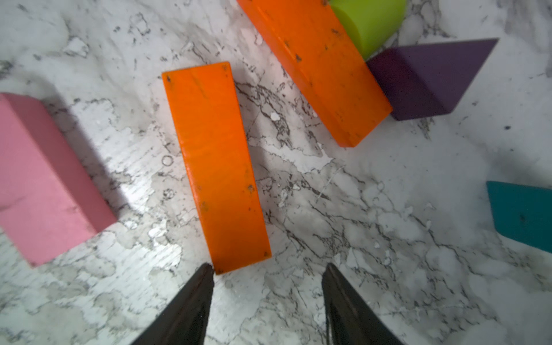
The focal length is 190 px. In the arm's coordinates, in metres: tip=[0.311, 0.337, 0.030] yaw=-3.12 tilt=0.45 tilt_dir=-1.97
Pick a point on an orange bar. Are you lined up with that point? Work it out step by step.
Orange bar: at (200, 89)
Spot straight below the gripper: (266, 262)
Gap right in the picture: about -0.032 m
Gap up in the picture: about 0.083 m
Picture right, in the arm's axes = (cos(yaw), sin(yaw)) = (cos(-3.12), sin(-3.12)) = (-1.000, -0.022)
Picture up, in the arm's axes = (-sin(yaw), cos(yaw)) = (0.022, -1.000)
Move = gap right * picture right + gap up * picture up = -0.032 * (-1.000, -0.022) + 0.083 * (0.022, -1.000) = (0.034, -0.082) m
Target = tip + move = (0.311, 0.337) + (0.034, -0.082) = (0.345, 0.255) m
Length of the move = sqrt(0.034^2 + (-0.082)^2) = 0.089 m
Lined up (within 0.02 m)? 0.089 >= 0.02, so no
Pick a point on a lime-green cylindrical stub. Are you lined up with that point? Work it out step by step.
Lime-green cylindrical stub: at (371, 19)
Spot straight below the gripper: (266, 262)
Gap right in the picture: about 0.045 m
Gap up in the picture: about 0.116 m
Picture right, in the arm's axes = (cos(yaw), sin(yaw)) = (cos(-3.12), sin(-3.12)) = (-1.000, -0.022)
Picture up, in the arm's axes = (-sin(yaw), cos(yaw)) = (0.022, -1.000)
Move = gap right * picture right + gap up * picture up = 0.045 * (-1.000, -0.022) + 0.116 * (0.022, -1.000) = (-0.042, -0.117) m
Target = tip + move = (0.311, 0.337) + (-0.042, -0.117) = (0.269, 0.220) m
Length of the move = sqrt((-0.042)^2 + (-0.117)^2) = 0.124 m
Lined up (within 0.02 m)? 0.124 >= 0.02, so no
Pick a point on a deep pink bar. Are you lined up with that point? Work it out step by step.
Deep pink bar: at (54, 210)
Spot straight below the gripper: (266, 262)
Gap right in the picture: about -0.089 m
Gap up in the picture: about 0.035 m
Picture right, in the arm's axes = (cos(yaw), sin(yaw)) = (cos(-3.12), sin(-3.12)) = (-1.000, -0.022)
Picture up, in the arm's axes = (-sin(yaw), cos(yaw)) = (0.022, -1.000)
Move = gap right * picture right + gap up * picture up = -0.089 * (-1.000, -0.022) + 0.035 * (0.022, -1.000) = (0.090, -0.033) m
Target = tip + move = (0.311, 0.337) + (0.090, -0.033) = (0.401, 0.304) m
Length of the move = sqrt(0.090^2 + (-0.033)^2) = 0.096 m
Lined up (within 0.02 m)? 0.096 >= 0.02, so no
